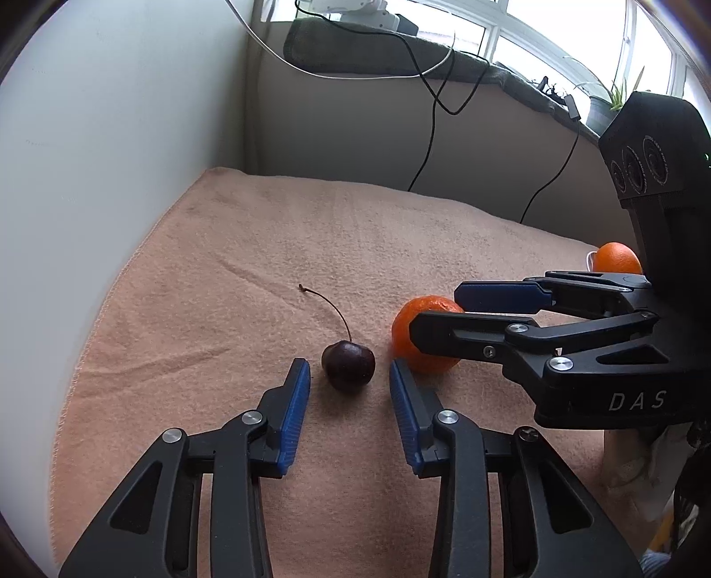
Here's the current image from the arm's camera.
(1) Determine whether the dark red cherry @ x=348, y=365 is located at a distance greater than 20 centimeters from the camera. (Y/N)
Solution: N
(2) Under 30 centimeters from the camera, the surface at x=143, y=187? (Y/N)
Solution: Y
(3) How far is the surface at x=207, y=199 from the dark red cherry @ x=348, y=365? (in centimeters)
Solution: 19.0 centimeters
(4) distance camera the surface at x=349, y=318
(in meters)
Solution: 0.154 meters
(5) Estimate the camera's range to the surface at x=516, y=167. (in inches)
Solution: 14.3 inches
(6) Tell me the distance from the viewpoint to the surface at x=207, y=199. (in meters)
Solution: 0.205 meters
